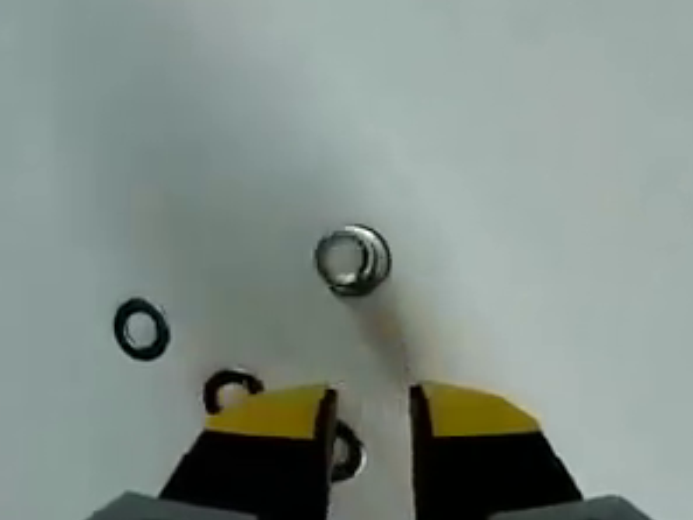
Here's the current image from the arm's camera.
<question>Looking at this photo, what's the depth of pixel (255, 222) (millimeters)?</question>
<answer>Roughly 140 mm.</answer>
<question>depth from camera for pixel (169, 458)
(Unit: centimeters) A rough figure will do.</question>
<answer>Roughly 14 cm.</answer>
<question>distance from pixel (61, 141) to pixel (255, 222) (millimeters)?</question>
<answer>Roughly 75 mm.</answer>
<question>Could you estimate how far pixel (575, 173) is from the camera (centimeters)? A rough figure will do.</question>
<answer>Roughly 14 cm.</answer>
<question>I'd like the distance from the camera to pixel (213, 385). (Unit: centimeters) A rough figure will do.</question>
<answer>Roughly 14 cm.</answer>
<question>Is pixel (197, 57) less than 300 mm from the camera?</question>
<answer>Yep.</answer>
